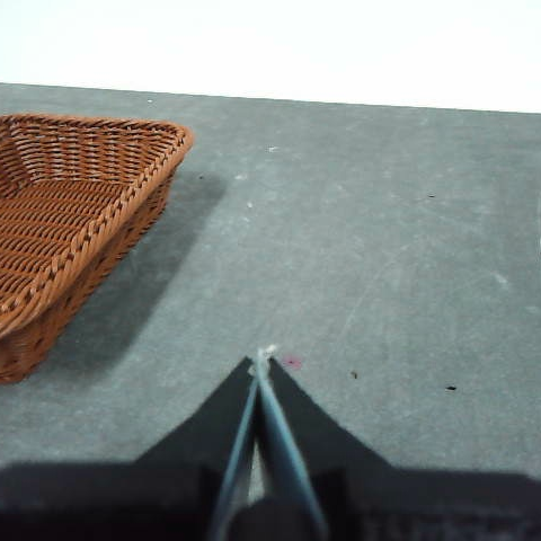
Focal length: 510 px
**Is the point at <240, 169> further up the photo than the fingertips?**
Yes.

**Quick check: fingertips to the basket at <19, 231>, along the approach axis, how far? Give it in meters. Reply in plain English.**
It's 0.270 meters.

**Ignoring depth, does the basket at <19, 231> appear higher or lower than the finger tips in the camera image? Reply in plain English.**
In the camera image, the basket at <19, 231> appears higher than the finger tips.

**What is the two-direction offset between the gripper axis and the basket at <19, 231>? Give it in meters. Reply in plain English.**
Shift 0.192 meters left and 0.045 meters down.

